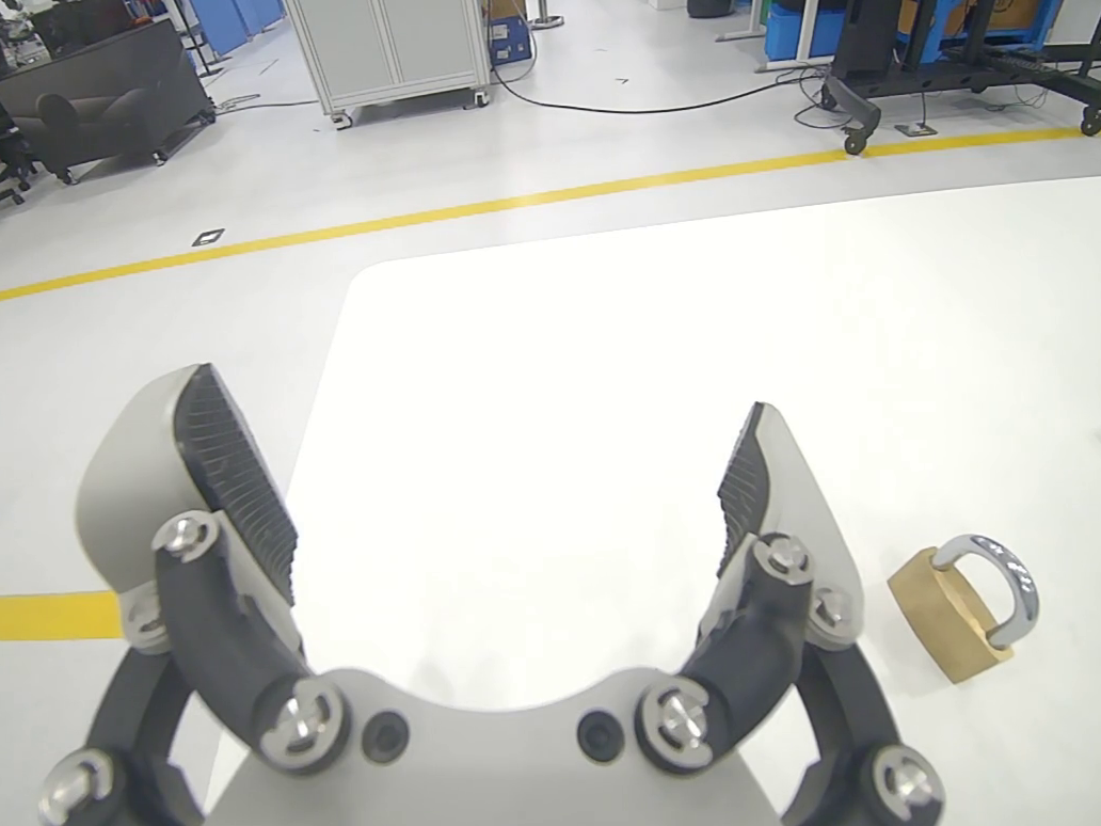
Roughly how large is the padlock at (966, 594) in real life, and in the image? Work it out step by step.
Real size ≈ 4.7 cm
Edges: (938, 546), (1005, 660)
Size in the image = √((1005 − 938)² + (660 − 546)²) = 132 px
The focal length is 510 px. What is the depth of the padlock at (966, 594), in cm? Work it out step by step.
Depth = focal length × real size / size in the image = 510 × 4.7 / 132 = 18.2 cm
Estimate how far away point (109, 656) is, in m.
1.037
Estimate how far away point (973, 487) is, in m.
0.246
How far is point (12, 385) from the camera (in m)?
1.816
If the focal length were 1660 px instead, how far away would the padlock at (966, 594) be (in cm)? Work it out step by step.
Depth = focal length × real size / size in the image = 1660 × 4.7 / 132 = 59.1 cm
